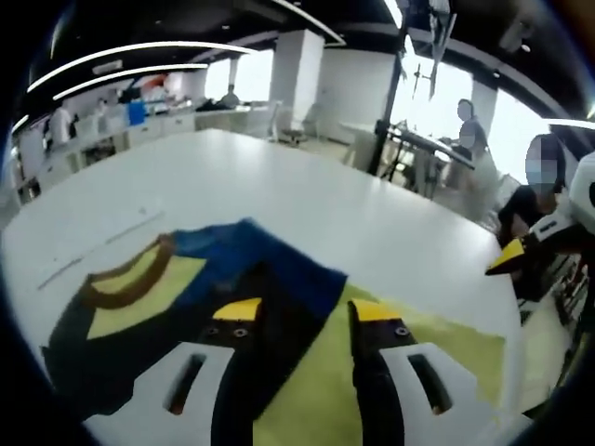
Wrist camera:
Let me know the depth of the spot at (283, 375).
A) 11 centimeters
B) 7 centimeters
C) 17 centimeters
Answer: A
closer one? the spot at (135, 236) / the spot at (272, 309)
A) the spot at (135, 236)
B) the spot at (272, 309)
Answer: B
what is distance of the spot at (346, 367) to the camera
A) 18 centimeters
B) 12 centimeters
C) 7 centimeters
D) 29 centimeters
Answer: B
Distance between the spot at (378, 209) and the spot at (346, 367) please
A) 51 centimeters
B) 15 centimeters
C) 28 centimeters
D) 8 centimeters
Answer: C
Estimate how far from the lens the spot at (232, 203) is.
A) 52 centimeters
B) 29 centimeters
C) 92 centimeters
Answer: B
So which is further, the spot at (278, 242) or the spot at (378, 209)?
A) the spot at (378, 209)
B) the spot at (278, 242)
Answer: A
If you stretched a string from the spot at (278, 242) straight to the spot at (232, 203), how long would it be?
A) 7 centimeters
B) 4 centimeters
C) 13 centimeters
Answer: C
